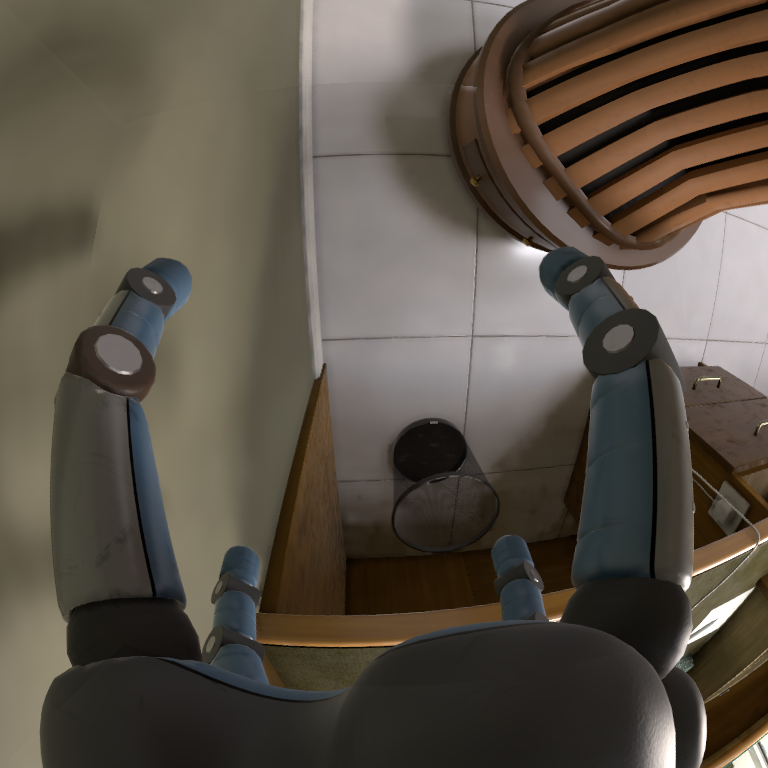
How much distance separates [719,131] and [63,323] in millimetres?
721

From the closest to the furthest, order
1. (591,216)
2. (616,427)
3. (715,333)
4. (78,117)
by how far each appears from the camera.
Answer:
(616,427) < (78,117) < (591,216) < (715,333)

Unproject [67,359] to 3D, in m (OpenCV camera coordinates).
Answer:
(-0.136, -0.010, 0.126)

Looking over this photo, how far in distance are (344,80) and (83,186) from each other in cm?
83.3

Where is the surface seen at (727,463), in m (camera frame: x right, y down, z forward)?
(0.663, 0.154, 0.523)

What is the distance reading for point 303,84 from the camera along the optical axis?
0.615 metres

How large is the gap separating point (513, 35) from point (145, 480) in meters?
0.776

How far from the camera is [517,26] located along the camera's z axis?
0.435m

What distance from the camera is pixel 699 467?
1.998 feet

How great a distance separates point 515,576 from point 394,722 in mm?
179

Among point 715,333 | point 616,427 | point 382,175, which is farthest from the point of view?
point 715,333

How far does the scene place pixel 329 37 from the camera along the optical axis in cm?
63.6

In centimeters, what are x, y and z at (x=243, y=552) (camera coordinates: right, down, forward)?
(-7.9, 9.4, 19.1)

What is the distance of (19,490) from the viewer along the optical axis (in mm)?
91

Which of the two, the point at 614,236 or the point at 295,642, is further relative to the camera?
the point at 614,236

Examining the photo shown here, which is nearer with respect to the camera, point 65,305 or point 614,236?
point 65,305

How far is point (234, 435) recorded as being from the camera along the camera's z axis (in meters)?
0.345

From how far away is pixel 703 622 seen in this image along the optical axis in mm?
417

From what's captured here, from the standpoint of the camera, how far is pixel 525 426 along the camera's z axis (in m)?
1.102

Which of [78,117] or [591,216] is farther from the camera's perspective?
[591,216]

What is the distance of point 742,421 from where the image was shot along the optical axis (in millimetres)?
643

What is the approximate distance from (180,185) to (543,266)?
24.2 cm

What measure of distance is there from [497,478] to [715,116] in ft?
3.664
